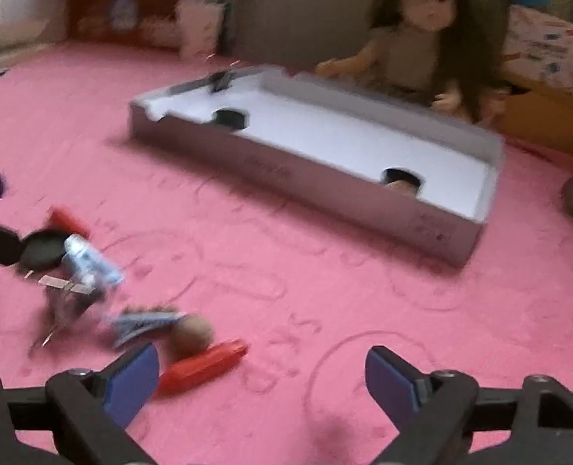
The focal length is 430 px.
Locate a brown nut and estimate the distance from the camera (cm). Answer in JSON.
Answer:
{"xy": [191, 335], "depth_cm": 17.4}

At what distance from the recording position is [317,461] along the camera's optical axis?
14.9cm

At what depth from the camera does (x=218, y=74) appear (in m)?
0.45

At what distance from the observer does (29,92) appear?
18.72 inches

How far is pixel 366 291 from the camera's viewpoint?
0.24 m

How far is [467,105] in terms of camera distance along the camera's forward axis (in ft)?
1.58

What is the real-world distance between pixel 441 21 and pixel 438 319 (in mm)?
392

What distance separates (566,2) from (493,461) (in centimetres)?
65.6

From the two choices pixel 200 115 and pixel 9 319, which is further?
pixel 200 115

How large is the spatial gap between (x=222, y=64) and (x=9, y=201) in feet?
1.50

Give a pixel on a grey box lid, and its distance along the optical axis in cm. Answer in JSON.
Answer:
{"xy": [329, 166], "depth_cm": 28.2}

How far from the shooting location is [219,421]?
15.9 cm

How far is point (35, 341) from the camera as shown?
174mm

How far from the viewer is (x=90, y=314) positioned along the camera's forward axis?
194 millimetres

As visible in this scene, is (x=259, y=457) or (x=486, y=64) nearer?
(x=259, y=457)

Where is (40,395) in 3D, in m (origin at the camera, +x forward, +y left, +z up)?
(0.078, 0.053, -0.035)

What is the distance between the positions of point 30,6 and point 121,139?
66.3 centimetres

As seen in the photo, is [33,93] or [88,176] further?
[33,93]

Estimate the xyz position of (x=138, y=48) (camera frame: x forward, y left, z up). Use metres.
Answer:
(0.723, 0.271, 0.345)
